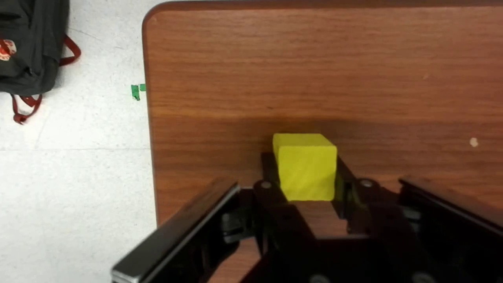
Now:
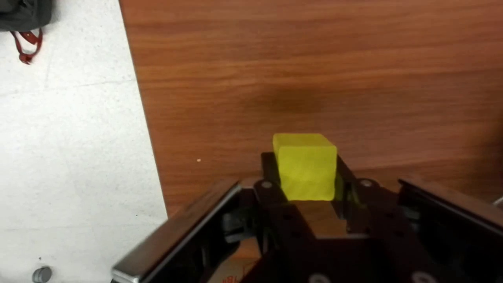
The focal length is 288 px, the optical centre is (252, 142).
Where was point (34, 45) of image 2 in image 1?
[31, 107]
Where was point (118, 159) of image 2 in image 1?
[98, 225]
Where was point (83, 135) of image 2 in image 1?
[66, 197]
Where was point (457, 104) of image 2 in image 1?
out of view
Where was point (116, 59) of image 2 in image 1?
[112, 128]
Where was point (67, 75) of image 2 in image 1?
[59, 138]
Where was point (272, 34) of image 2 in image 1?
hidden
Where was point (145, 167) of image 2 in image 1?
[126, 235]
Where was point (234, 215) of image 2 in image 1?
on the gripper
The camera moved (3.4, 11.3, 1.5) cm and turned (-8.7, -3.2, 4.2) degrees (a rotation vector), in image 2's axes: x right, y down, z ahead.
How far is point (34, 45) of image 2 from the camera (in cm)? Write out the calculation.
Match in image 1: (31, 107)
Lens distortion: small
With the camera's turn undone = (31, 107) rotated by (8.7, 3.2, -4.2) degrees = (47, 80)
Parallax in y = 80 − 45 = 35 px
Pixels from centre = 80 − 142 = -62 px
Depth = (focal length × move down − pixels from centre × move ahead) ÷ parallax = (288 × 11.3 − (-62) × 1.5) ÷ 35 = (3254.4 − (-93)) ÷ 35 = 3347.4 ÷ 35 = 95.6 cm
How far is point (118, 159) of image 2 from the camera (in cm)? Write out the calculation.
Match in image 1: (98, 225)
Lens distortion: small
With the camera's turn undone = (98, 225) rotated by (8.7, 3.2, -4.2) degrees = (127, 187)
Parallax in y = 187 − 159 = 28 px
Pixels from centre = 187 − 142 = 45 px
Depth = (focal length × move down − pixels from centre × move ahead) ÷ parallax = (288 × 11.3 − 45 × 1.5) ÷ 28 = (3254.4 − 67.5) ÷ 28 = 3186.9 ÷ 28 = 113.8 cm
